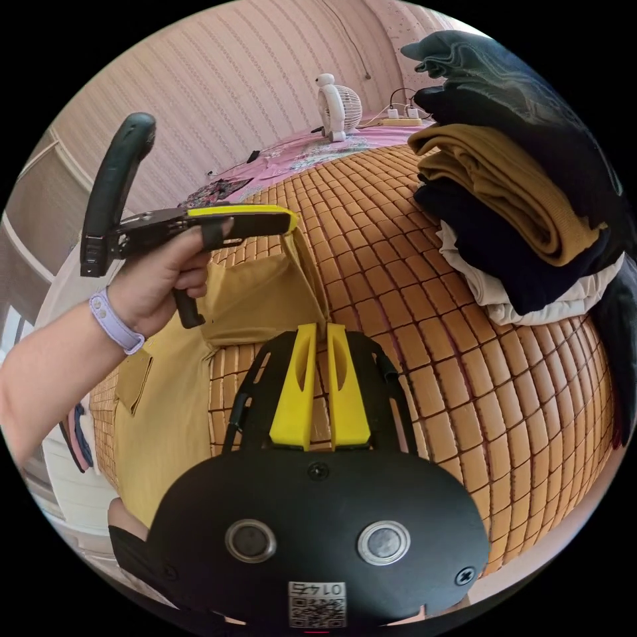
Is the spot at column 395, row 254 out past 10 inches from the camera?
no
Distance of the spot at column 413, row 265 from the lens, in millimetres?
160 millimetres
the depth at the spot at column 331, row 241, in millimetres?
213 millimetres
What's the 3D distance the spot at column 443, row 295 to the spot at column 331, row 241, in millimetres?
141 millimetres
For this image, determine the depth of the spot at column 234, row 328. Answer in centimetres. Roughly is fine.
20 centimetres
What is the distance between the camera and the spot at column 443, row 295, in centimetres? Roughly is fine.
14 centimetres
